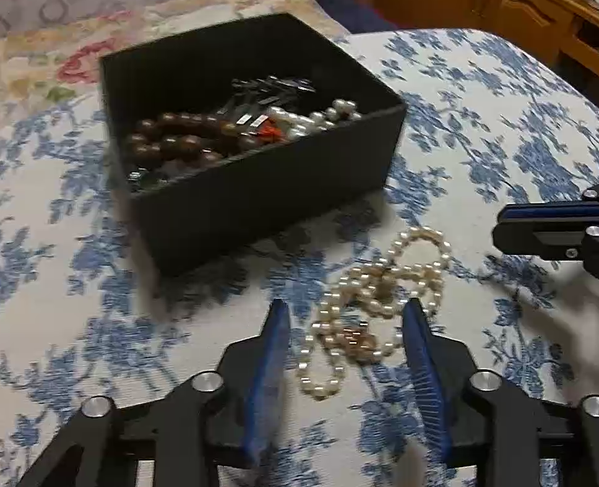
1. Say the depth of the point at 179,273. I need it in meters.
approx. 0.168 m
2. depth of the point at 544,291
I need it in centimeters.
approx. 16.8 cm
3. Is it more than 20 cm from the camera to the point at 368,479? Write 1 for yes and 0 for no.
0
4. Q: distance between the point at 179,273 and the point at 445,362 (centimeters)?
approx. 12.2 cm
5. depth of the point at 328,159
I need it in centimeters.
approx. 16.0 cm
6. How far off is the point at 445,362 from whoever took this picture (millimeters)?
approx. 87 mm
